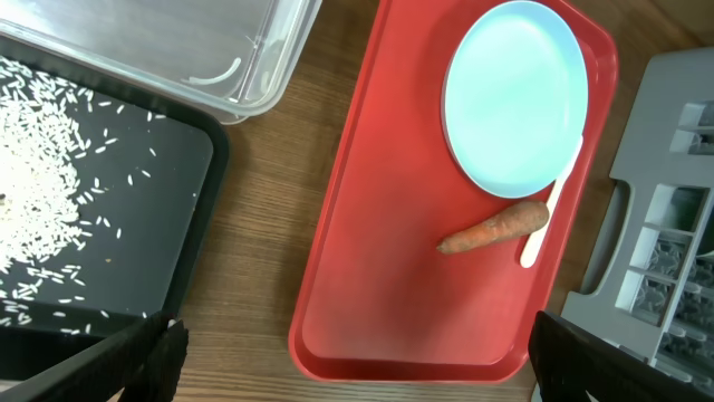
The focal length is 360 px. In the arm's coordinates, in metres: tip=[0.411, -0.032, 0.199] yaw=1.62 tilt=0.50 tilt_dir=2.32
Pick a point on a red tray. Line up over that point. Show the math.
Red tray: pixel (413, 314)
Going straight down, the gripper lands at: (254, 208)
Error right in the image ≈ 0.150 m
Error up in the image ≈ -0.113 m
Image right, in the arm's axes = (cos(yaw), sin(yaw)) = (cos(1.62), sin(1.62)) = (-0.049, 0.999)
Image up, in the arm's axes = (-sin(yaw), cos(yaw)) = (-0.999, -0.049)
Move = error right · image right + error up · image up = 0.150 · (-0.049, 0.999) + (-0.113) · (-0.999, -0.049) = (0.106, 0.155) m
Goal = tip + move = (0.411, -0.032) + (0.106, 0.155) = (0.517, 0.123) m
Distance to move = √(0.106² + 0.155²) = 0.188 m
Lined up before the move (within 0.02 m)? 0.188 ≥ 0.02, so no
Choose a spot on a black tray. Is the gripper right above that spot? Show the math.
Black tray: pixel (160, 208)
Going straight down, the gripper lands at: (254, 208)
Error right in the image ≈ -0.067 m
Error up in the image ≈ 0.005 m
Image right, in the arm's axes = (cos(yaw), sin(yaw)) = (cos(1.62), sin(1.62)) = (-0.049, 0.999)
Image up, in the arm's axes = (-sin(yaw), cos(yaw)) = (-0.999, -0.049)
Move = error right · image right + error up · image up = -0.067 · (-0.049, 0.999) + 0.005 · (-0.999, -0.049) = (-0.002, -0.067) m
Goal = tip + move = (0.411, -0.032) + (-0.002, -0.067) = (0.409, -0.099) m
Distance to move = √((-0.002)² + (-0.067)²) = 0.067 m
Lined up (within 0.02 m)? 0.067 ≥ 0.02, so no
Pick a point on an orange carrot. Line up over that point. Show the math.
Orange carrot: pixel (524, 217)
Going straight down, the gripper lands at: (254, 208)
Error right in the image ≈ 0.254 m
Error up in the image ≈ -0.015 m
Image right, in the arm's axes = (cos(yaw), sin(yaw)) = (cos(1.62), sin(1.62)) = (-0.049, 0.999)
Image up, in the arm's axes = (-sin(yaw), cos(yaw)) = (-0.999, -0.049)
Move = error right · image right + error up · image up = 0.254 · (-0.049, 0.999) + (-0.015) · (-0.999, -0.049) = (0.003, 0.254) m
Goal = tip + move = (0.411, -0.032) + (0.003, 0.254) = (0.414, 0.222) m
Distance to move = √(0.003² + 0.254²) = 0.254 m
Lined up before the move (within 0.02 m)? 0.254 ≥ 0.02, so no
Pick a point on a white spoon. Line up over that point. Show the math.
White spoon: pixel (531, 249)
Going straight down, the gripper lands at: (254, 208)
Error right in the image ≈ 0.295 m
Error up in the image ≈ -0.060 m
Image right, in the arm's axes = (cos(yaw), sin(yaw)) = (cos(1.62), sin(1.62)) = (-0.049, 0.999)
Image up, in the arm's axes = (-sin(yaw), cos(yaw)) = (-0.999, -0.049)
Move = error right · image right + error up · image up = 0.295 · (-0.049, 0.999) + (-0.060) · (-0.999, -0.049) = (0.045, 0.298) m
Goal = tip + move = (0.411, -0.032) + (0.045, 0.298) = (0.456, 0.266) m
Distance to move = √(0.045² + 0.298²) = 0.301 m
Lined up before the move (within 0.02 m)? 0.301 ≥ 0.02, so no
